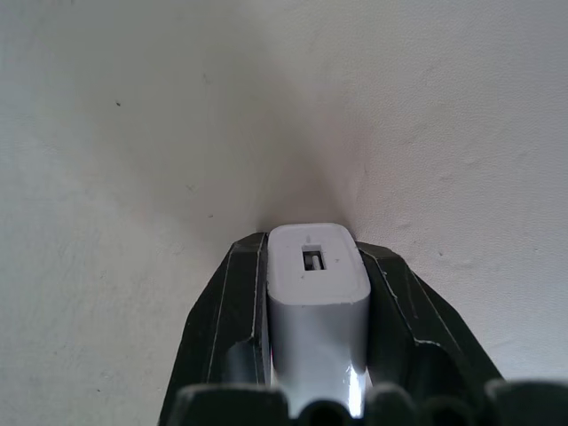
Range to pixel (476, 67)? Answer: About 8.7 centimetres
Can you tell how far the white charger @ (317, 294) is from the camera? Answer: About 7.4 centimetres
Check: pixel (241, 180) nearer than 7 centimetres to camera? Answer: No
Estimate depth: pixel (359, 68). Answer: About 8.5 centimetres
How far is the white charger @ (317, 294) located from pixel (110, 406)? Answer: About 10.0 centimetres
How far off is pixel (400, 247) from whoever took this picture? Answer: About 10.6 centimetres
